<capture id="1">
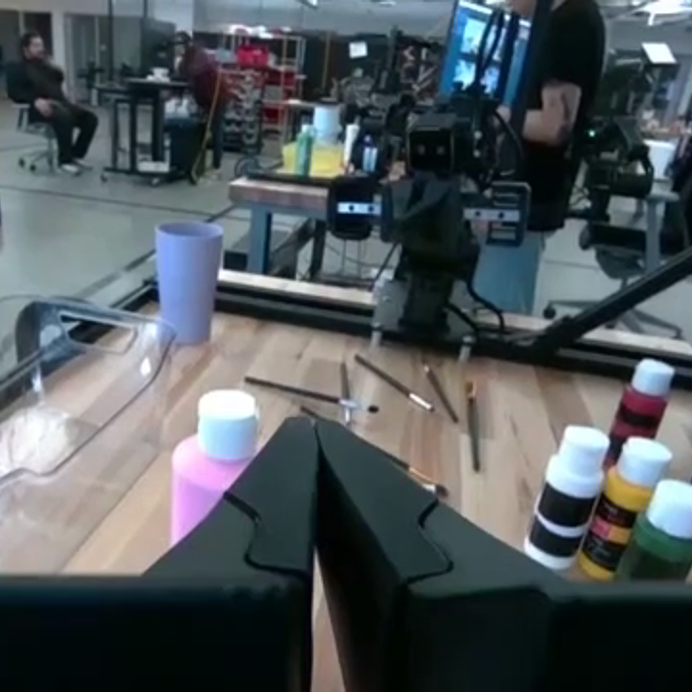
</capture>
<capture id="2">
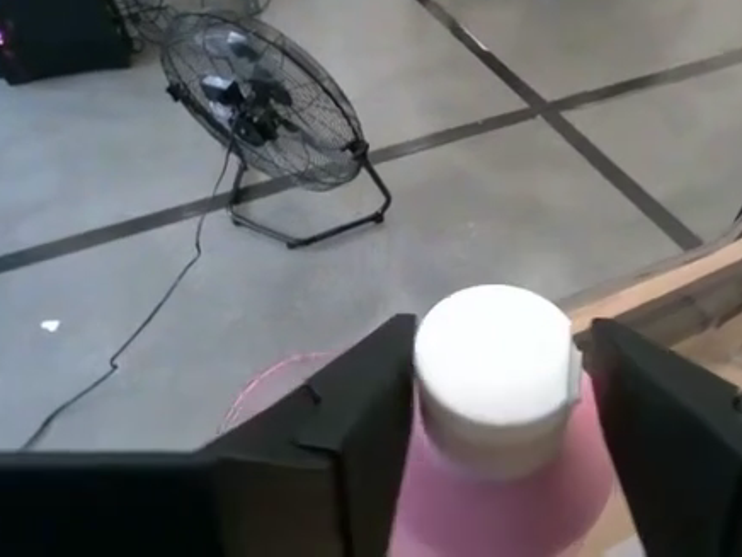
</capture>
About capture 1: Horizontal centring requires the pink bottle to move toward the right.
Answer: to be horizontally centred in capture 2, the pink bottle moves left.
